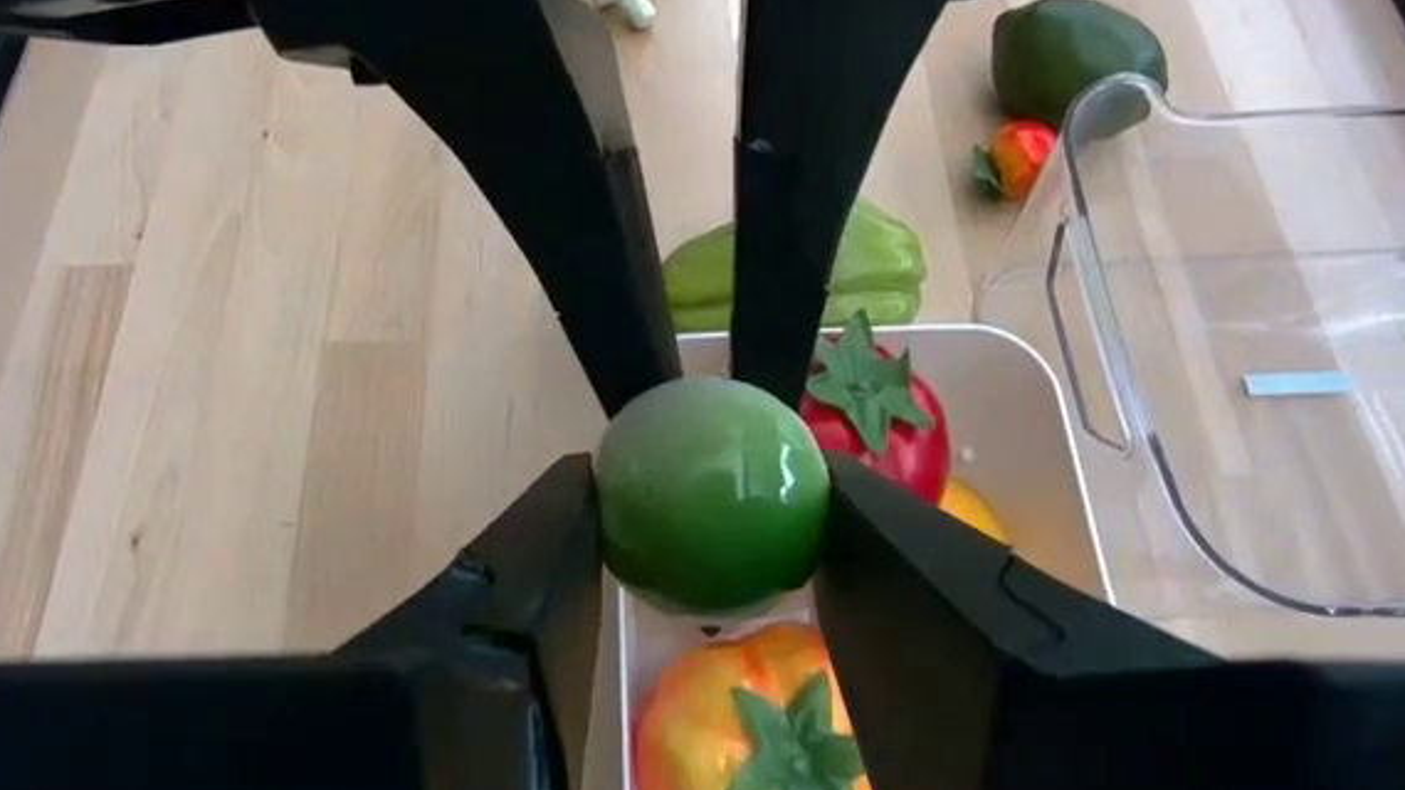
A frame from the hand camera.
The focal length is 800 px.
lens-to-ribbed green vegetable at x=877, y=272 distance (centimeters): 28.9
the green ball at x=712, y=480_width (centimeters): 2.7
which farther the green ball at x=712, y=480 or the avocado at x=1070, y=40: avocado
